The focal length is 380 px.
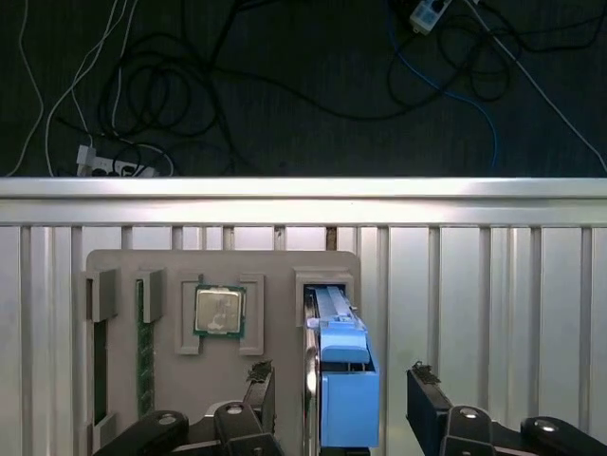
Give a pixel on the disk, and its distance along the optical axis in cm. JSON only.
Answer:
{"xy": [340, 346], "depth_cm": 13.5}

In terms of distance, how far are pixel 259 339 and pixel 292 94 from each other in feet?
3.138

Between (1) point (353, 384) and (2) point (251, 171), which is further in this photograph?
(2) point (251, 171)

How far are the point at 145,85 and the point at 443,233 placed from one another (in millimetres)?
1093

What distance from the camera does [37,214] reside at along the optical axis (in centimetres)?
28.9

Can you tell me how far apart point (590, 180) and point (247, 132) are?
939 mm

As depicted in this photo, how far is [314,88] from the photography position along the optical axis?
1.098 metres

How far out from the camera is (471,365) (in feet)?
0.953

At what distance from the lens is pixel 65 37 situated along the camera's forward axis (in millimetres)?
1116

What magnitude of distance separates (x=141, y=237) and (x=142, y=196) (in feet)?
0.106

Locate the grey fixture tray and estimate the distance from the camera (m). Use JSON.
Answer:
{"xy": [228, 265], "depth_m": 0.281}

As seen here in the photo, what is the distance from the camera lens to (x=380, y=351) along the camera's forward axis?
291 mm

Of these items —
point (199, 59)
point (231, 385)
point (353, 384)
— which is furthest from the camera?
point (199, 59)

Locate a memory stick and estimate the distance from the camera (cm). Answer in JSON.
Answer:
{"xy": [141, 351], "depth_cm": 26.3}

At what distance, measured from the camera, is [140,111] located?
3.644 ft

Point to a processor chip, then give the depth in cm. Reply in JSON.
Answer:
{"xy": [219, 312], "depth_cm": 27.0}

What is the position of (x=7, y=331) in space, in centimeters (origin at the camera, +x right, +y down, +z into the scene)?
(-23.1, 7.7, 29.0)

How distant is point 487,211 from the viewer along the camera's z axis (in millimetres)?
289

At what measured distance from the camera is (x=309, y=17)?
1089mm

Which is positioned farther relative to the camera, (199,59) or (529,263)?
(199,59)

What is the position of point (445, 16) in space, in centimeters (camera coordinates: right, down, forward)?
(41.8, -63.5, 109.3)
